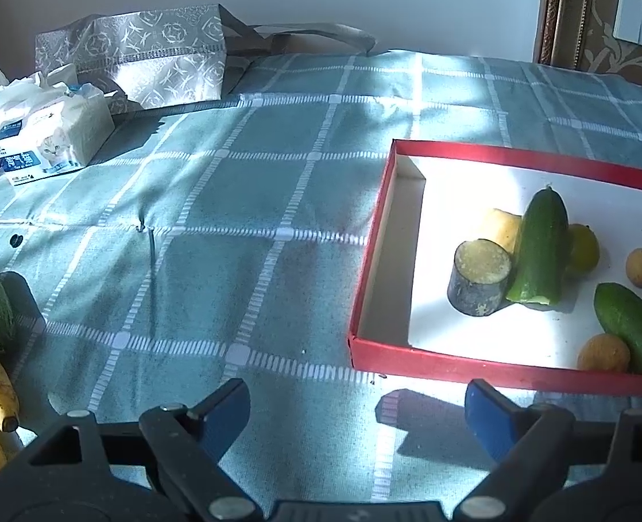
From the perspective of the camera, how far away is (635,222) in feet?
0.909

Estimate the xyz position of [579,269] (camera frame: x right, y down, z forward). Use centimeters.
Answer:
(16.2, 0.4, 23.4)

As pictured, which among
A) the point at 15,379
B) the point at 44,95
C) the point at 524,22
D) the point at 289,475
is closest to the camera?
the point at 289,475

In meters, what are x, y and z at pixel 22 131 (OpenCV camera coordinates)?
(-0.344, -0.149, 0.385)

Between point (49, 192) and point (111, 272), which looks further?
point (49, 192)

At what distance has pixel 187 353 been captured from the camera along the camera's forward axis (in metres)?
0.243

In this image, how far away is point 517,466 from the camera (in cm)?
6.6

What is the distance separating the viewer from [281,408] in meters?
0.217

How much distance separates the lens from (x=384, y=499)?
18.4cm

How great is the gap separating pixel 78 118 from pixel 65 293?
0.219m

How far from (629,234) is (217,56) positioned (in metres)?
0.459

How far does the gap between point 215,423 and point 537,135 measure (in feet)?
1.316

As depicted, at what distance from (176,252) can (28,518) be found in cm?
27.1

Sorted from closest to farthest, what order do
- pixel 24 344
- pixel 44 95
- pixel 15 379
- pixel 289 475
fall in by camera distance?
pixel 289 475, pixel 15 379, pixel 24 344, pixel 44 95

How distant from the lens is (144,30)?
0.426 meters

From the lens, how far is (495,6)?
54.0cm

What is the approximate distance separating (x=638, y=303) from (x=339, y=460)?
19.2 cm

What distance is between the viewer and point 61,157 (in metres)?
0.406

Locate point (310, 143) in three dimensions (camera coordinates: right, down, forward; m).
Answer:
(-0.011, -0.111, 0.396)

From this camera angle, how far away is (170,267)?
29.8 cm

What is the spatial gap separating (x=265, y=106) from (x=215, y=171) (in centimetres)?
12.6

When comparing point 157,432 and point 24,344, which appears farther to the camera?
point 24,344

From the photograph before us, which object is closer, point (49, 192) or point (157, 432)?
point (157, 432)
